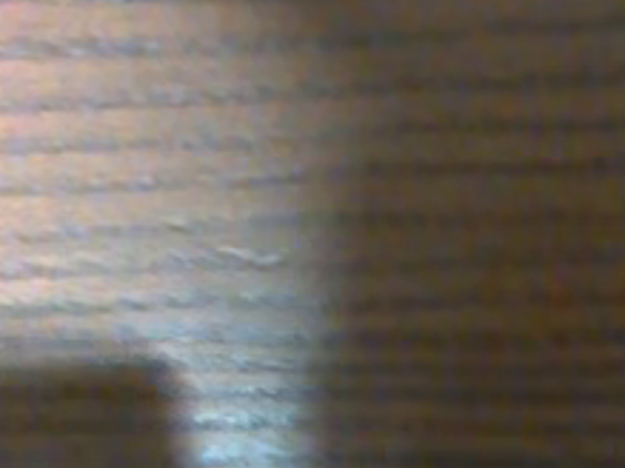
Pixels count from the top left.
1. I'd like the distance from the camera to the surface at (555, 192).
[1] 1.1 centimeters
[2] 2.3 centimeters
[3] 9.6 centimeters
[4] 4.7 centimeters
[3]
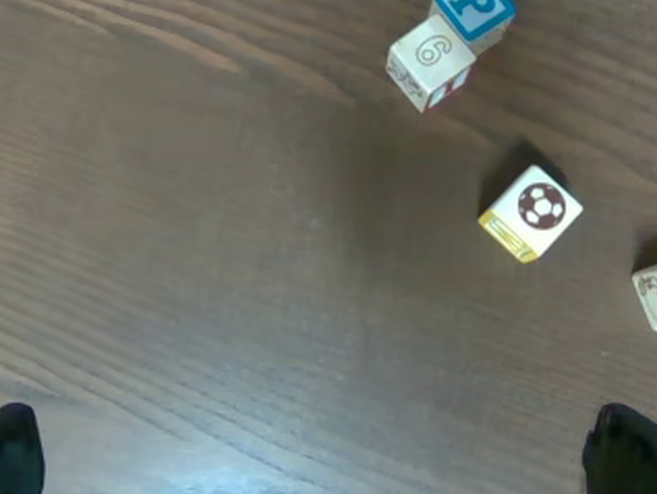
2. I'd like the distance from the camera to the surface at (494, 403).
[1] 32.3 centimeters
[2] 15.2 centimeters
[1]
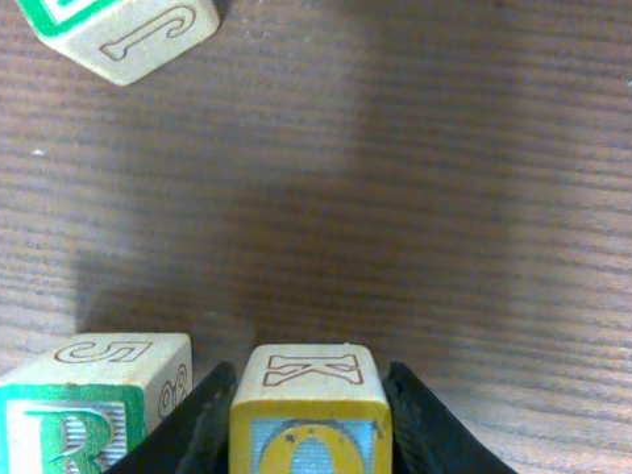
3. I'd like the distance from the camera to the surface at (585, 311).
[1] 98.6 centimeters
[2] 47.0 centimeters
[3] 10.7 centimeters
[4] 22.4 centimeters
[3]
